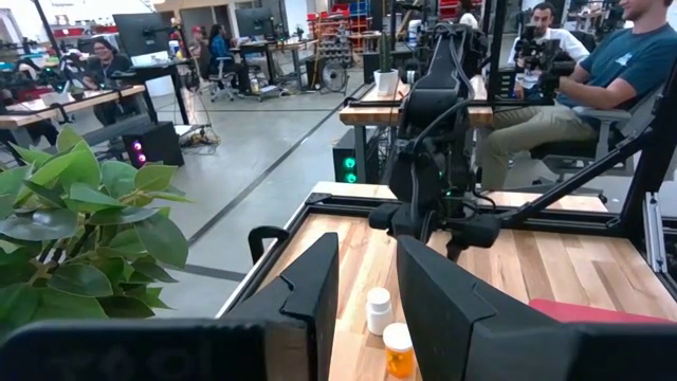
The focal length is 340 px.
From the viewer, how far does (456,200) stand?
2.607 feet

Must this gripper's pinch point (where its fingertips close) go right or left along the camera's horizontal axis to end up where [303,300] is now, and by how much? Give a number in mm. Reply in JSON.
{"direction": "left", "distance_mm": 17}

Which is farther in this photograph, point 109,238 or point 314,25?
point 314,25

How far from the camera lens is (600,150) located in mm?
1905

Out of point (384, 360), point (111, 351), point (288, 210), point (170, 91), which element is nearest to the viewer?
point (111, 351)

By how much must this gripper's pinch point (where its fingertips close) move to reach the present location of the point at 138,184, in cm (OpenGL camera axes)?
(-13.9, 2.5, -10.7)

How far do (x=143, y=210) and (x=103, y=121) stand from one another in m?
4.069

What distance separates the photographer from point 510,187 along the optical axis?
2.211 metres

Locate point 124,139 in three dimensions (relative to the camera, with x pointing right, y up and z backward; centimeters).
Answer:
(-212.7, 53.5, -333.7)

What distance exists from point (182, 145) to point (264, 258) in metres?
4.114

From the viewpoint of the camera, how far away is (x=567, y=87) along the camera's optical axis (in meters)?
1.800

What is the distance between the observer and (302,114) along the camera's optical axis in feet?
17.599

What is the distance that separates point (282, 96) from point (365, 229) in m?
6.110

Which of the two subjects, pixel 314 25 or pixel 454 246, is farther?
pixel 314 25

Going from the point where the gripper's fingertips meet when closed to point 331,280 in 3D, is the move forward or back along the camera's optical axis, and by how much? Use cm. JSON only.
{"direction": "back", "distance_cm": 2.4}

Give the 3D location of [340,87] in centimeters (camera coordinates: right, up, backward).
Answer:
(-1.4, 203.1, -654.7)

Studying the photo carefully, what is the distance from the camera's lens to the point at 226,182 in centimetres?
333.2

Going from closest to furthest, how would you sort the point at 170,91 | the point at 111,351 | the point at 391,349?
the point at 111,351, the point at 391,349, the point at 170,91

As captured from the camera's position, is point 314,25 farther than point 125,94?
Yes

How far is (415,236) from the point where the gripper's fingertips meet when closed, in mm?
349

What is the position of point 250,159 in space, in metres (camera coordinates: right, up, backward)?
(-1.007, 0.382, -3.809)

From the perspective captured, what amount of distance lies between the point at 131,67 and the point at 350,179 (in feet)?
9.598

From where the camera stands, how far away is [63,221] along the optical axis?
18.6cm

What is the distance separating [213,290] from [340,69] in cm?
539.4

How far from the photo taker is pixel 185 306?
1874 mm

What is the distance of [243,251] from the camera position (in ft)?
7.571

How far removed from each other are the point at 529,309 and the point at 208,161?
412.9cm
